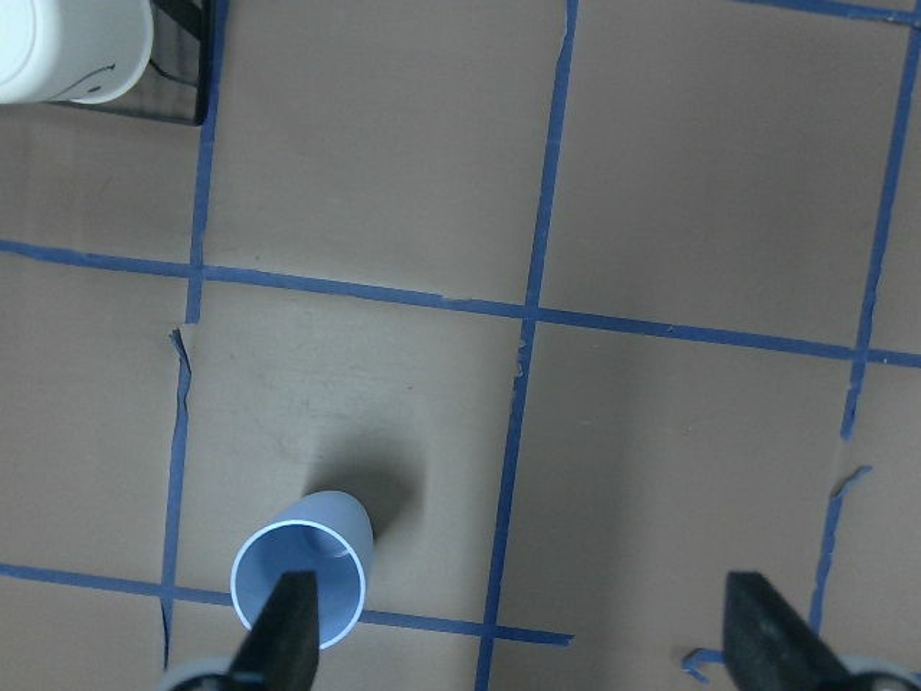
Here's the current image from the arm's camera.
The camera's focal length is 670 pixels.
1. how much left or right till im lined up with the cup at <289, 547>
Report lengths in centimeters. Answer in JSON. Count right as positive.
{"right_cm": -13.6}
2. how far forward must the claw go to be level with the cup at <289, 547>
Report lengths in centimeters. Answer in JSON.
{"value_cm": 29.0}
